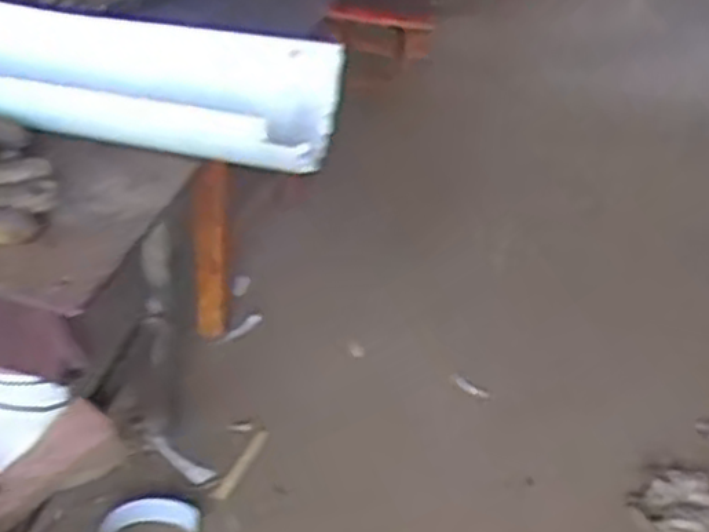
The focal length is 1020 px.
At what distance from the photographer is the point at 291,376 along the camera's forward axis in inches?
56.21

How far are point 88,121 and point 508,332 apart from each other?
4.064 ft

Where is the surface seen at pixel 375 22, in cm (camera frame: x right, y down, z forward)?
(4.0, -50.1, 214.4)

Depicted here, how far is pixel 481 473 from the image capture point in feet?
4.43

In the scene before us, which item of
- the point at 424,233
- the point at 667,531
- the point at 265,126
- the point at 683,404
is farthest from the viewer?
the point at 424,233

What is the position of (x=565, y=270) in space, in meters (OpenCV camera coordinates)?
(0.389, 0.010, 1.931)

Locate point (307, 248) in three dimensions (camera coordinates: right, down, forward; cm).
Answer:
(-8.6, -3.1, 184.8)

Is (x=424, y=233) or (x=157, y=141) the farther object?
(x=424, y=233)

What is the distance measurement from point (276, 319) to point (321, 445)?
0.27m

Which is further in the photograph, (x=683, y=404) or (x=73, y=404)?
(x=683, y=404)

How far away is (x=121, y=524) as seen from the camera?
48.65 inches

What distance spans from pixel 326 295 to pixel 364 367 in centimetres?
16.6

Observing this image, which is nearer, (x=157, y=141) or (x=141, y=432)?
(x=157, y=141)

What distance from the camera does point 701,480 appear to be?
134.0 centimetres

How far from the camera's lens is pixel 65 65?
29.30 inches

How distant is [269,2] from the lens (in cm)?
89.5

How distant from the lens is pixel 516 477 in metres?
1.33

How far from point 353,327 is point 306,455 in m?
0.30

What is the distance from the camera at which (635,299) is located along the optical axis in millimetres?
1965

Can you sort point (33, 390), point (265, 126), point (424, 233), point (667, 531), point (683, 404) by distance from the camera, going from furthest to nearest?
point (424, 233)
point (683, 404)
point (667, 531)
point (33, 390)
point (265, 126)

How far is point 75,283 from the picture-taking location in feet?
1.81

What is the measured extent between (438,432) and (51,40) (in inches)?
33.28

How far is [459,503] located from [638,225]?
0.93 meters
